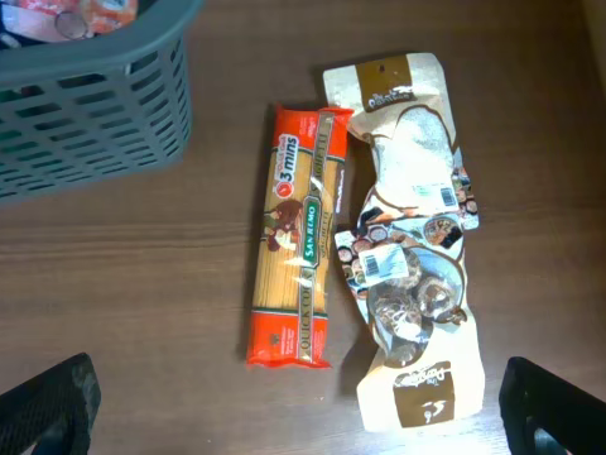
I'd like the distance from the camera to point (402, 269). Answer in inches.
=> 18.2 in
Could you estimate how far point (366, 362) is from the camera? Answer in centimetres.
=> 46.6 cm
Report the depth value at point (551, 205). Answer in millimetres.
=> 533 mm
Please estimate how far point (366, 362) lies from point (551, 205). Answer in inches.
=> 12.5 in
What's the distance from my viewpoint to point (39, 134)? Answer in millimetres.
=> 295 mm
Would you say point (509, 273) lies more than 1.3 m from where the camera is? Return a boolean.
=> false
